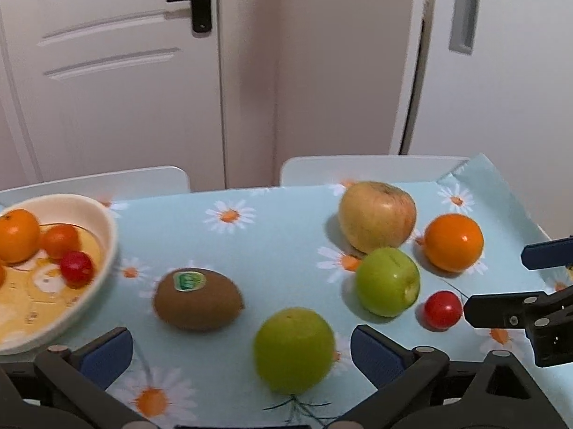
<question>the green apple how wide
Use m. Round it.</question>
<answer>0.05 metres.</answer>
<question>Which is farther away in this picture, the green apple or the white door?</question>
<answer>The white door.</answer>
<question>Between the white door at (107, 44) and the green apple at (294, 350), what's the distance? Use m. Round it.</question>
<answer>1.16 metres.</answer>
